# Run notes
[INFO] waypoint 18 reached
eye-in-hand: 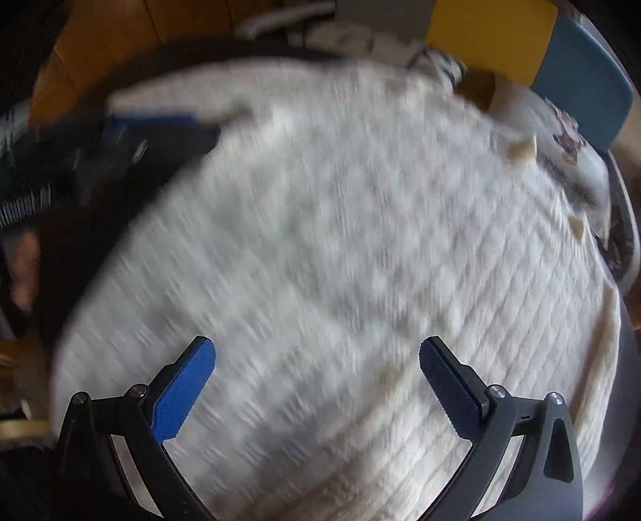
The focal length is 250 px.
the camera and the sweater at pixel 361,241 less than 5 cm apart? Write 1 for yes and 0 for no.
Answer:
0
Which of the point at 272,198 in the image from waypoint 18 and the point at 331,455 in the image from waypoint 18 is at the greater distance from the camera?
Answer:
The point at 272,198 in the image from waypoint 18
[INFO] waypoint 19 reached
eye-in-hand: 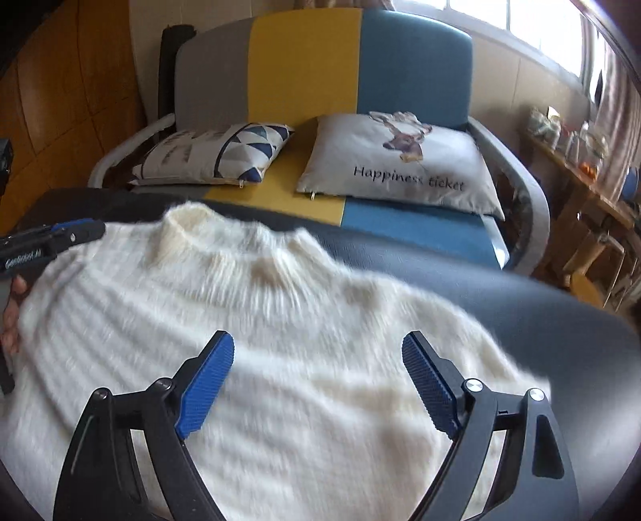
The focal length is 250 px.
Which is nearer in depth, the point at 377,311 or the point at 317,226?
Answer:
The point at 377,311
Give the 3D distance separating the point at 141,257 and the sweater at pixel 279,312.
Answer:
14.6 cm
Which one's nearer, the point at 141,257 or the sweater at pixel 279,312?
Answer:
The sweater at pixel 279,312
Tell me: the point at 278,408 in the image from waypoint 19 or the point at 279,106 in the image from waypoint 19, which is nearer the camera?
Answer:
The point at 278,408 in the image from waypoint 19
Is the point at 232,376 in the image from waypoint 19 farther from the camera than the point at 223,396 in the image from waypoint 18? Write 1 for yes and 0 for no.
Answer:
1
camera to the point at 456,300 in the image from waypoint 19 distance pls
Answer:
17.2 cm
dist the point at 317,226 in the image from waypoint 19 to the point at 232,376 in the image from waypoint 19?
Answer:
15.9 cm
